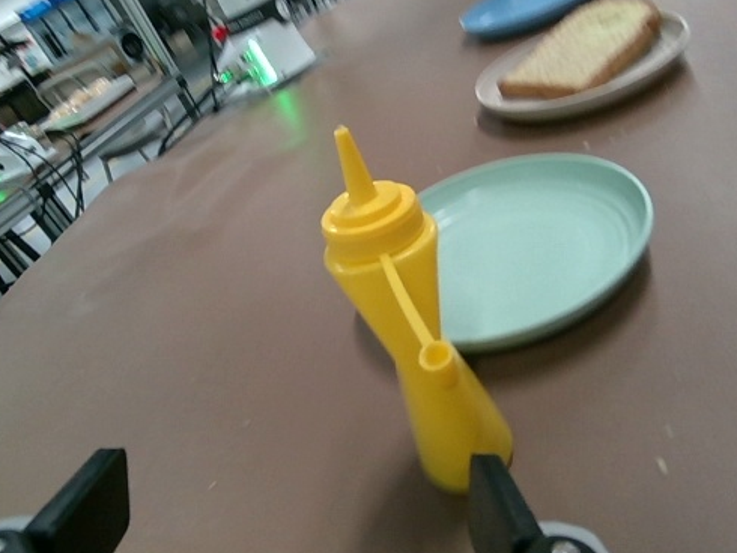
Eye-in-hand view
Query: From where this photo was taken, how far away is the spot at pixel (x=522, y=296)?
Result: about 363 millimetres
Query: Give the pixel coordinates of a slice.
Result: (x=582, y=45)
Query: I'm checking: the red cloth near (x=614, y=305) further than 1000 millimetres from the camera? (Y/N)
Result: I can't answer that: there isn't a red cloth in the photo.
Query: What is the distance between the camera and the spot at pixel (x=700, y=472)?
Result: about 246 millimetres
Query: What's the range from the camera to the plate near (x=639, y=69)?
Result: about 542 millimetres
